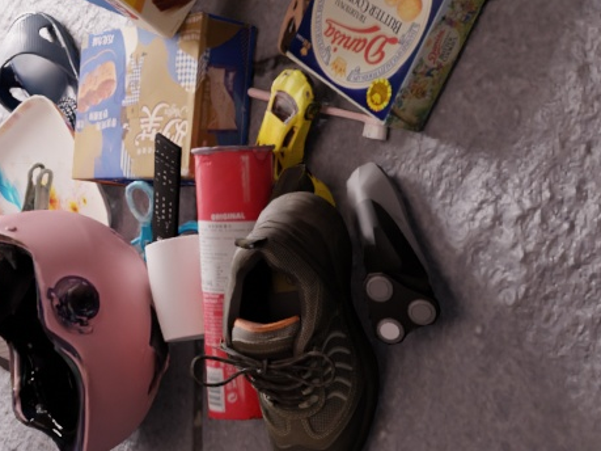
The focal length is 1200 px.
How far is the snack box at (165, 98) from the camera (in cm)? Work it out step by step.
Opposite edges: (76, 102), (250, 102)
True size ≈ 17.2 cm
Size in pixels = 250 − 76 = 174 px
Distance = focal length × true size / size in pixels = 1200 × 17.2 / 174 = 118.6 cm
